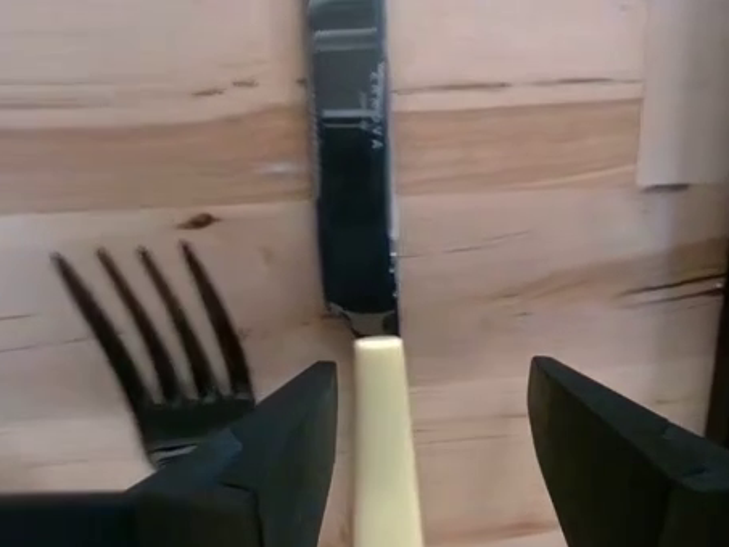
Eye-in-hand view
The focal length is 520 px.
Query: If a finger tracing straight across the picture must touch the cream handle at pixel (383,459) before the fork at pixel (158,346), does it start from the right or left?
(A) left
(B) right
Result: (B)
Query: If the arm reached for the image centre instead of the fork at pixel (158,346), which way would it be off from the fork at pixel (158,346), right or left?
(A) left
(B) right
Result: (B)
